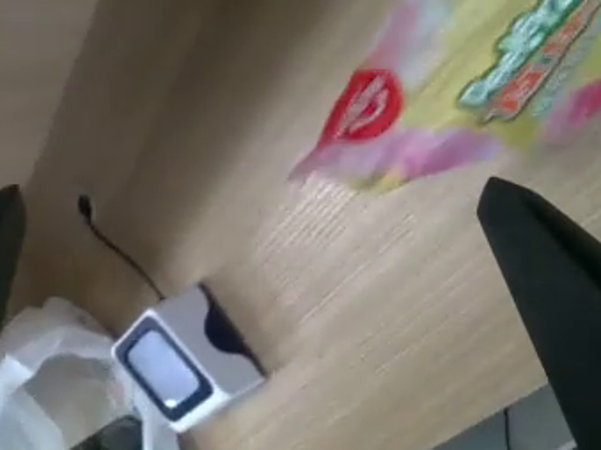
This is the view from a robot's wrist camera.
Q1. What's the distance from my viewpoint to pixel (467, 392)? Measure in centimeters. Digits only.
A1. 40.6

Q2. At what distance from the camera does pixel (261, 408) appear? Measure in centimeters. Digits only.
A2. 52.0

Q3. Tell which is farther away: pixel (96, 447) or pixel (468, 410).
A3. pixel (96, 447)

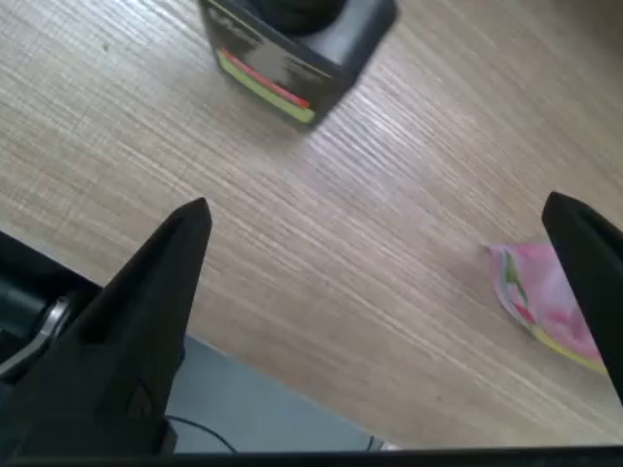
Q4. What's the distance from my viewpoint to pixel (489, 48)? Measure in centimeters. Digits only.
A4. 23.0

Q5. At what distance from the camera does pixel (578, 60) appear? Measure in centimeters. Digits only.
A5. 23.8

